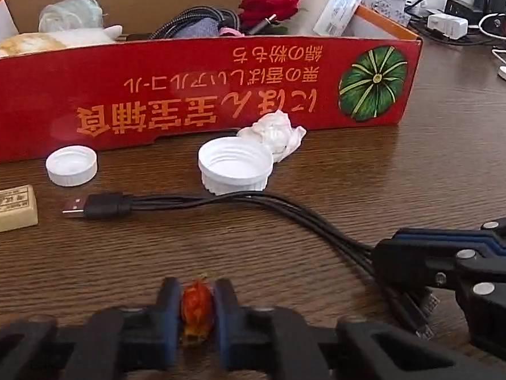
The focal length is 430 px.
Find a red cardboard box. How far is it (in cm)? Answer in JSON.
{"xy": [166, 100], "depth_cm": 24.8}
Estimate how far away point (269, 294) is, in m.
0.18
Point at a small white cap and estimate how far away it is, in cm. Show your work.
Position in the image: (72, 165)
Edge pixels: (46, 169), (97, 163)
Apparent size = sqrt((97 - 46)^2 + (169 - 163)^2) = 51 px
Real size ≈ 3.0 cm
Distance = focal length * real size / apparent size = 430 * 3.0 / 51 = 25.3 cm
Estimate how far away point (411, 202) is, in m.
0.23
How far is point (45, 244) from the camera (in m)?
0.20
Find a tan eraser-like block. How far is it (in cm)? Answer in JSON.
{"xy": [5, 209], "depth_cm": 19.8}
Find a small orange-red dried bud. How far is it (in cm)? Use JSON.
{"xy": [196, 312], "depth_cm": 14.1}
